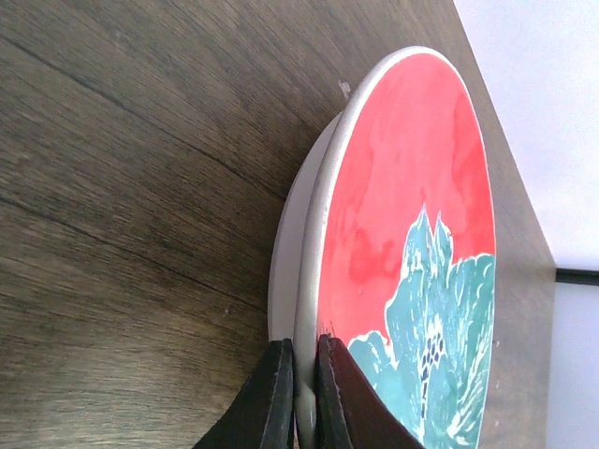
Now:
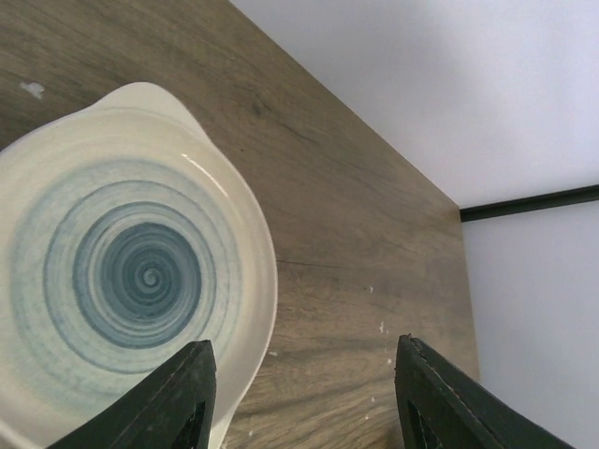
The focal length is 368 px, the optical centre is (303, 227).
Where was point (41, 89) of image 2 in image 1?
[348, 89]
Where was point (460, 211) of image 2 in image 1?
[556, 270]
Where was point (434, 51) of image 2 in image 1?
out of view
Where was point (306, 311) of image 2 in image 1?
hidden
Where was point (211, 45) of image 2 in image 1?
hidden
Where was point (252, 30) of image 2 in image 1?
[469, 53]
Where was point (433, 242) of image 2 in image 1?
[536, 300]
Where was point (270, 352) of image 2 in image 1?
hidden
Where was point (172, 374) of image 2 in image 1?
on the gripper
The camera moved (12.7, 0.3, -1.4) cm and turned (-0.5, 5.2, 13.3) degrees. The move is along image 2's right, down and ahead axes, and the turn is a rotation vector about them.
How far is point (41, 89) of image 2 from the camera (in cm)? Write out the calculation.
Match in image 1: (348, 89)
Lens distortion: small
Corrected for the turn = (348, 89) rotated by (0.5, -5.2, -13.3) degrees = (282, 83)
Parallax in x = 282 - 41 = 241 px
Pixels from centre = 282 - 303 = -21 px
Depth = (focal length * move right - pixels from centre * move ahead) / parallax = (368 * 12.7 - (-21) * (-1.4)) / 241 = (4673.6 - 29.4) / 241 = 4644.2 / 241 = 19.3 cm
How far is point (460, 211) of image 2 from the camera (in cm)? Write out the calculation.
Match in image 1: (556, 270)
Lens distortion: small
Corrected for the turn = (556, 270) rotated by (0.5, -5.2, -13.3) degrees = (512, 212)
Parallax in x = 512 - 460 = 52 px
Pixels from centre = 512 - 303 = 209 px
Depth = (focal length * move right - pixels from centre * move ahead) / parallax = (368 * 12.7 - 209 * (-1.4)) / 52 = (4673.6 - (-292.6)) / 52 = 4966.2 / 52 = 95.5 cm
